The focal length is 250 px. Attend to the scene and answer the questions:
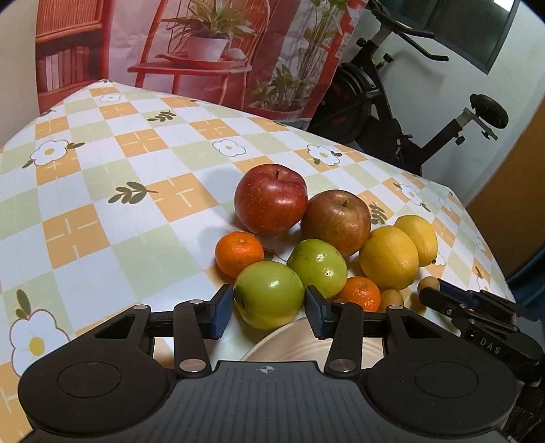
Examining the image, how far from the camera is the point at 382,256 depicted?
209 millimetres

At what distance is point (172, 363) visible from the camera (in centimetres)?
13.9

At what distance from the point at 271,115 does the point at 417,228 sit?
1.008 meters

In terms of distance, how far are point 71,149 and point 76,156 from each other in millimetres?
20

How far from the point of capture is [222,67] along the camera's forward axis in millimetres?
743

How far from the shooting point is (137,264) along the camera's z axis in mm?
178

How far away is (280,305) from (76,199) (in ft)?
0.688

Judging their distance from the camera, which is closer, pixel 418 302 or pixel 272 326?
pixel 272 326

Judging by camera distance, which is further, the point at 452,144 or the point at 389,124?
the point at 452,144

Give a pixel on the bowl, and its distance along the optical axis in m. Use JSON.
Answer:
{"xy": [299, 340], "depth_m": 0.160}

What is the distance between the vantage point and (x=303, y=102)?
1.132 m

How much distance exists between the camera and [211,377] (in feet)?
0.184

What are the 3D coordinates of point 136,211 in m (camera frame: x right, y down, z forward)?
(-0.118, -0.017, 0.208)

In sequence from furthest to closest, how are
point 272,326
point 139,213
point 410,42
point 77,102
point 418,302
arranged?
point 410,42
point 77,102
point 418,302
point 139,213
point 272,326

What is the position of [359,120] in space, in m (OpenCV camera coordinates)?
(0.479, -0.574, 1.177)

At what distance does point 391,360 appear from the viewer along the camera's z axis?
0.058 m

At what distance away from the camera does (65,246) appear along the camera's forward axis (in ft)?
0.529

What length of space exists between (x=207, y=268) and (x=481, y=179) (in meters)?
1.485
